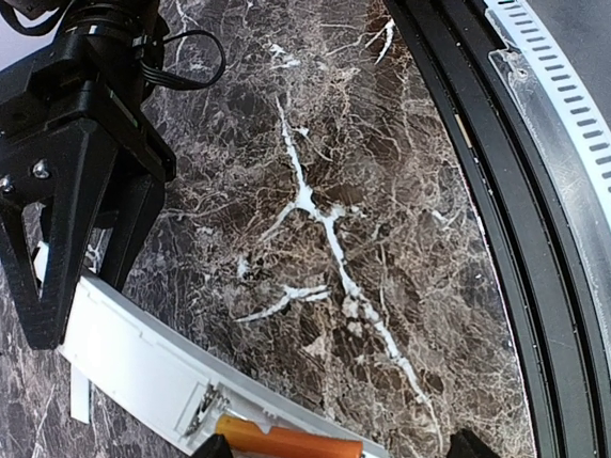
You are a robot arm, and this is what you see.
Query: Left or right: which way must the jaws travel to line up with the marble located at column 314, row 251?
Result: left
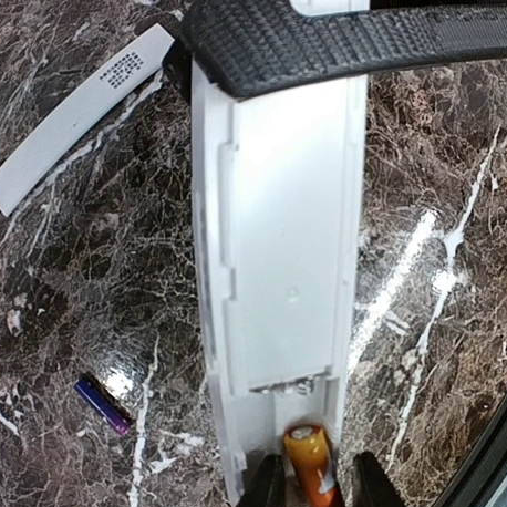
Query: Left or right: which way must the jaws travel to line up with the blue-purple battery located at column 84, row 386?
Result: left
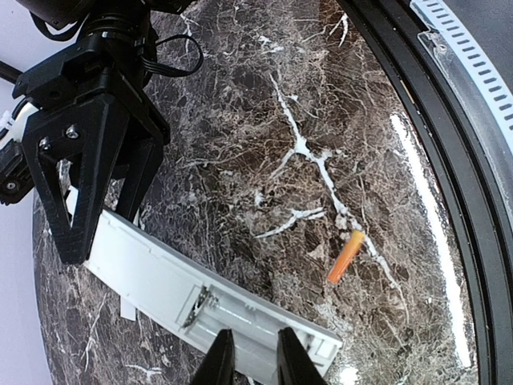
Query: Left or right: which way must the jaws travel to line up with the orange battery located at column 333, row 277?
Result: right
